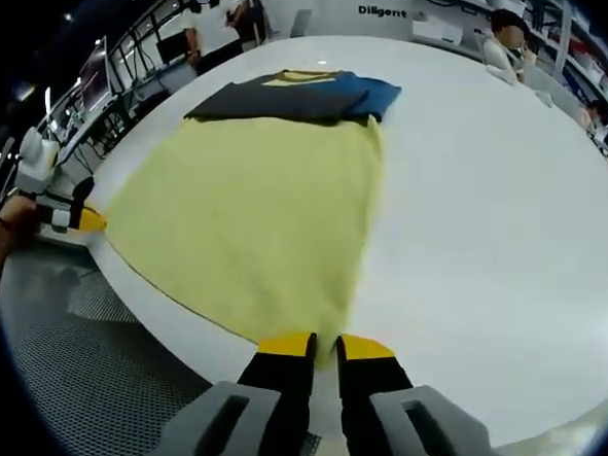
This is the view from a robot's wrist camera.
(1) Measured from the camera, is the hem @ (215, 319) farther than the surface at (437, 113)? Answer yes or no.
Solution: No
(2) Measured from the camera, is the surface at (448, 330) farther than the surface at (346, 150)? Answer yes or no.
Solution: No
(3) Measured from the camera, is the surface at (198, 304) farther than the surface at (354, 77)? Answer yes or no.
Solution: No
(4) Measured from the camera, is the surface at (260, 406) farther than the surface at (497, 230)? Answer yes or no.
Solution: No
